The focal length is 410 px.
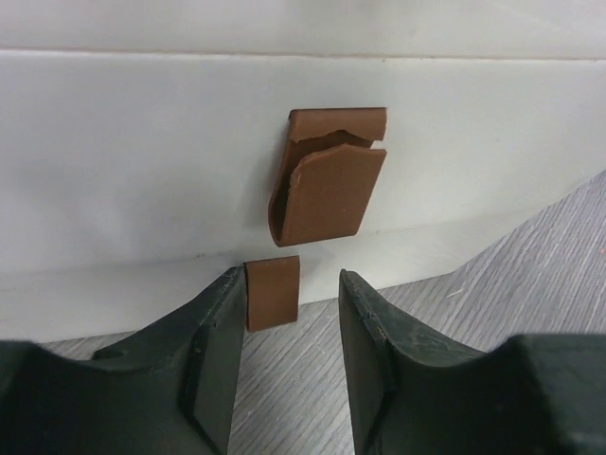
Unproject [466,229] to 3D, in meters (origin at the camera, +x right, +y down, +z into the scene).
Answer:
(0.068, 0.001, 0.171)

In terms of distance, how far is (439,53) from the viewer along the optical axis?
79 mm

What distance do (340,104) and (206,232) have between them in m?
0.05

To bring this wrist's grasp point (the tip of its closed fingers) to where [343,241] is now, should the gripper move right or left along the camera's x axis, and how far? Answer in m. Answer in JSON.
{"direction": "right", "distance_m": 0.018}

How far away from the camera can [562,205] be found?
0.930 ft

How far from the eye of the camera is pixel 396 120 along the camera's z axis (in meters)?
0.09

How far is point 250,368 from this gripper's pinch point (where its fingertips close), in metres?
0.06

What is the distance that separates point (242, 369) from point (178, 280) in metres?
0.06

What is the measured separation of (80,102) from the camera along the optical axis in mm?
67

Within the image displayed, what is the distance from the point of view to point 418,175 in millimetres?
117

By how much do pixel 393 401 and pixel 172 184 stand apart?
6.3 cm

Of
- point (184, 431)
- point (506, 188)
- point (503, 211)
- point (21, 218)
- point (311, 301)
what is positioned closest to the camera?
point (184, 431)

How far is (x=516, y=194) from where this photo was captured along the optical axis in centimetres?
15.1

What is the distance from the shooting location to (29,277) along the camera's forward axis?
4.55 inches

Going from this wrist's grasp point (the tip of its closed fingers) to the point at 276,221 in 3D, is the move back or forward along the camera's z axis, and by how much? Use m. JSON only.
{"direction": "back", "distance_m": 0.042}

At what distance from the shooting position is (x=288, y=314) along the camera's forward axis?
6.19 inches

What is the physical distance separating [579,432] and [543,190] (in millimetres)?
147

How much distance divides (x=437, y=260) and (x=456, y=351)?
13.1cm

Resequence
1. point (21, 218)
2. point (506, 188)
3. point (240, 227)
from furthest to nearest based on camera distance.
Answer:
point (506, 188)
point (240, 227)
point (21, 218)

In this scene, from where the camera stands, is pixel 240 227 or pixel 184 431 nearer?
pixel 184 431

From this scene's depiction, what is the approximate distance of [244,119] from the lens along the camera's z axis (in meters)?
0.08

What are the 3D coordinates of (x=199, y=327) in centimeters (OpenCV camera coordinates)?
(-2.2, 2.2, 8.8)

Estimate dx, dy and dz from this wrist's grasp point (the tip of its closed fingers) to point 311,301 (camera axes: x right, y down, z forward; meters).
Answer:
(0.009, 0.018, 0.054)

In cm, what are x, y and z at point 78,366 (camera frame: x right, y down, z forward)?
(-2.3, 1.4, 4.1)

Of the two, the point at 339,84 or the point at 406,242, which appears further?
the point at 406,242

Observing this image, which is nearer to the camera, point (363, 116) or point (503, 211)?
point (363, 116)
